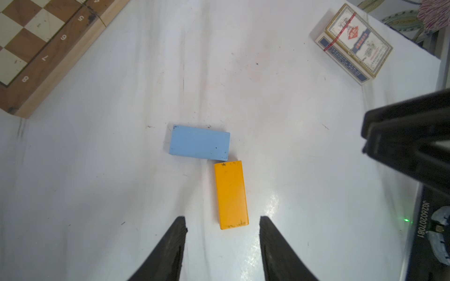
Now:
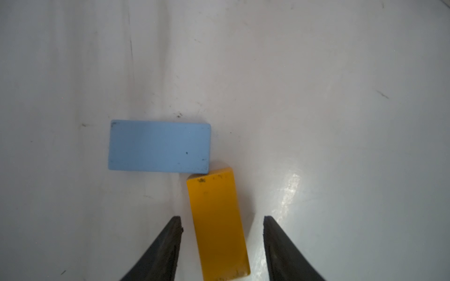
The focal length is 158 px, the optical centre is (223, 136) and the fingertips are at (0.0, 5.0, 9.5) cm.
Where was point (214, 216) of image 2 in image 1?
[229, 186]
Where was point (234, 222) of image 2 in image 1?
[241, 192]
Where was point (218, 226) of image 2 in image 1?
[231, 192]
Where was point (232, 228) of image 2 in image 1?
[239, 195]
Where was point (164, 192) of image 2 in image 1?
[196, 173]
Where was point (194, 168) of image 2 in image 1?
[220, 157]
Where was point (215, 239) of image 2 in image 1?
[229, 200]
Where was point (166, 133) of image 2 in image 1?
[204, 135]
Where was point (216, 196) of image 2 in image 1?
[231, 174]
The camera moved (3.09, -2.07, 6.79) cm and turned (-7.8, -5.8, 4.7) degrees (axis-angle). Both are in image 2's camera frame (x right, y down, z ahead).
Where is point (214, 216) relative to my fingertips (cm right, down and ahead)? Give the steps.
Match in image 1: (229, 186)
Lens distortion: small
Corrected for the turn = (229, 186) rotated by (7.8, 5.8, -4.7) degrees = (248, 162)
Disparity in y = 162 − 216 = -54 px
Pixels from centre = 162 − 136 = 26 px
Depth = (focal length × move down − pixels from centre × move ahead) ÷ disparity = (158 × (-2.07) − 26 × 6.79) ÷ (-54) = (-327.06 − 176.54) ÷ (-54) = -503.6 ÷ (-54) = 9.3 cm
Right of the camera ≈ -0.5 cm
Down from the camera ≈ 4.4 cm
From the fingertips = (right, down, depth) − fingertips = (-0.5, 4.4, 9.3) − (0.0, 5.0, 9.5) = (-0.5, -0.6, -0.2) cm
Would closing now pinch that exact spot? yes
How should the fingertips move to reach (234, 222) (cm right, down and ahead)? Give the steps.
Match in image 1: (241, 192)
Lens distortion: small
Corrected for the turn = (241, 192) rotated by (7.8, 5.8, -4.7) degrees = (260, 167)
Disparity in y = 167 − 222 = -55 px
Pixels from centre = 167 − 136 = 31 px
Depth = (focal length × move down − pixels from centre × move ahead) ÷ disparity = (158 × (-2.07) − 31 × 6.79) ÷ (-55) = (-327.06 − 210.49) ÷ (-55) = -537.55 ÷ (-55) = 9.8 cm
Right of the camera ≈ 0.7 cm
Down from the camera ≈ 4.9 cm
From the fingertips = (right, down, depth) − fingertips = (0.7, 4.9, 9.8) − (0.0, 5.0, 9.5) = (0.7, -0.1, 0.3) cm
Would closing now pinch that exact spot? yes
